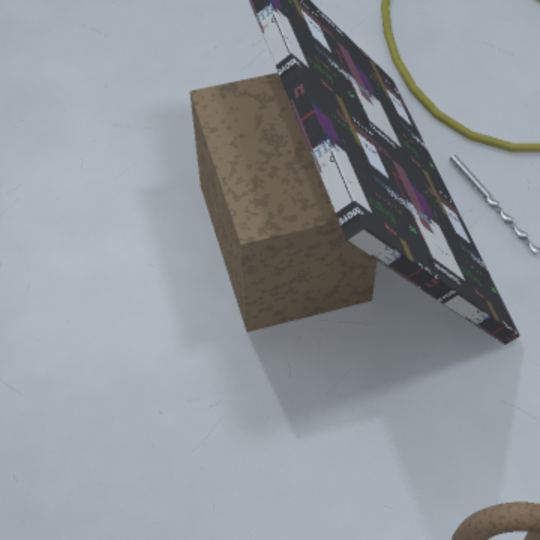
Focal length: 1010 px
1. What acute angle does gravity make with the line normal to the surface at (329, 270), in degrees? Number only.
90
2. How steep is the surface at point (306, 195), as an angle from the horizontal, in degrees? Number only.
0
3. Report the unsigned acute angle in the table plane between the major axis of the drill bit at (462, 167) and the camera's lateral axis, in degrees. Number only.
60
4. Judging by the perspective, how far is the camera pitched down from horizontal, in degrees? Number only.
55
